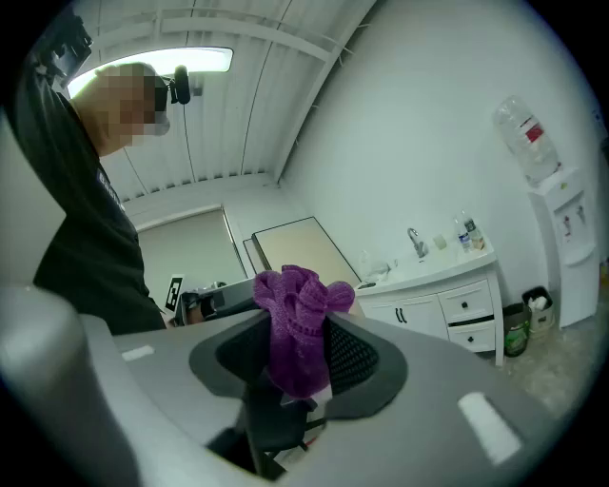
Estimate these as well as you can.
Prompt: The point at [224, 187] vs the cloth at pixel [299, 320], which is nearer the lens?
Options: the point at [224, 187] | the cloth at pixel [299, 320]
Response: the cloth at pixel [299, 320]

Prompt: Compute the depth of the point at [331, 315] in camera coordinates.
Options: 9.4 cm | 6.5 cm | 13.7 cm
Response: 9.4 cm

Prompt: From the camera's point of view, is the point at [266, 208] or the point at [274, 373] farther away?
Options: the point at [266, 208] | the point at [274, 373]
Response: the point at [266, 208]

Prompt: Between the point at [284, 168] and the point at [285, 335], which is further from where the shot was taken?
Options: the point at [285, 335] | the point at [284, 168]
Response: the point at [284, 168]

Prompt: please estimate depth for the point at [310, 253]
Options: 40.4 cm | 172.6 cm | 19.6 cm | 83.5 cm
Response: 172.6 cm

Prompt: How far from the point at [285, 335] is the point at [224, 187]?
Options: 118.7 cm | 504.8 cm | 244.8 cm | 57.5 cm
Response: 244.8 cm

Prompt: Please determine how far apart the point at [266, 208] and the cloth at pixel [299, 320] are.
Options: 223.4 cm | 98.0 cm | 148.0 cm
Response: 223.4 cm

